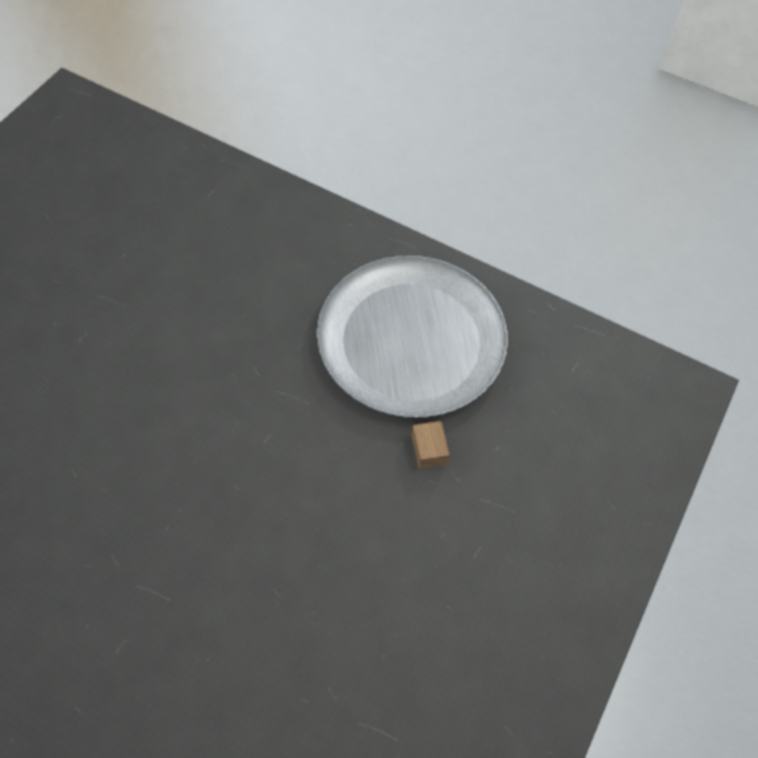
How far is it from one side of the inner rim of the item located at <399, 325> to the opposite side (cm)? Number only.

25.1

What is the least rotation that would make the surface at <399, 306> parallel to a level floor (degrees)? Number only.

0

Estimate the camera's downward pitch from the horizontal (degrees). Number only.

61

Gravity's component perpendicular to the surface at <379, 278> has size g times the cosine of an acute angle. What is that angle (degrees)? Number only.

21

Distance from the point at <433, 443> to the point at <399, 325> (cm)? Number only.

19.5

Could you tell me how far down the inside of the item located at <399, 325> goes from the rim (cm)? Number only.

2.1

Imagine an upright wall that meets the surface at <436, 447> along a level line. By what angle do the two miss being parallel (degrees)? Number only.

90

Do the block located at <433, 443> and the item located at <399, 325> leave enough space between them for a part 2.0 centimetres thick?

No

